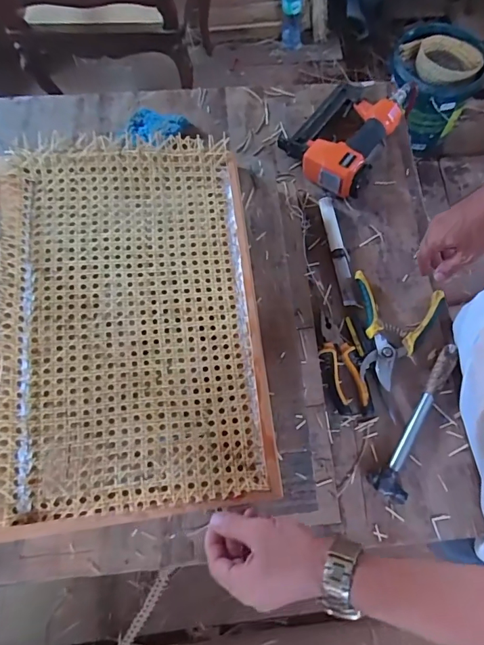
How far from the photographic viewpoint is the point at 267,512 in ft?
1.64

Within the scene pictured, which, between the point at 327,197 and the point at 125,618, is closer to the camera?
the point at 327,197

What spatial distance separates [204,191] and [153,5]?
2.934ft

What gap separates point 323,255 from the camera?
69.1 cm

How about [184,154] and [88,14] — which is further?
[88,14]

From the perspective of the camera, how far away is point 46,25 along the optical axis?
124.4cm

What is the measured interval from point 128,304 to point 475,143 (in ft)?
6.14

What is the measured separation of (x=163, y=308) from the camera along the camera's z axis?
1.810ft

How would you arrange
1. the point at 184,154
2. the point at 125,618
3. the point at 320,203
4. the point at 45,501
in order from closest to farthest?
1. the point at 45,501
2. the point at 184,154
3. the point at 320,203
4. the point at 125,618

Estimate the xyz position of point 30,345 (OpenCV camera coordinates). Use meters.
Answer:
(-0.245, 0.028, 0.522)

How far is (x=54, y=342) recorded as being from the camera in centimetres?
52.7

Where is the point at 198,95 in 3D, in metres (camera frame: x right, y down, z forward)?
(-0.078, -0.413, 0.806)

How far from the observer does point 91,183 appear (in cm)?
59.5

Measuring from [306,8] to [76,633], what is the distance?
8.082 feet

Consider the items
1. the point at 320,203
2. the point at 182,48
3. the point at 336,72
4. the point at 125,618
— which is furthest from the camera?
the point at 336,72

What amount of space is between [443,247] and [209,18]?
163.1 cm

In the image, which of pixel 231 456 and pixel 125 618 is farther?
pixel 125 618

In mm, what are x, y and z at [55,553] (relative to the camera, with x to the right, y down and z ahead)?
(-239, 300, 567)

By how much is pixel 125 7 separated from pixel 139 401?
116.8 cm

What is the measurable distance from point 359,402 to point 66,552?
43.6 cm

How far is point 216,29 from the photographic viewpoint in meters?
1.77

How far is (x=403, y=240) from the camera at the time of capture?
2.300 ft

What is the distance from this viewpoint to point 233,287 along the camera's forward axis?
0.57m
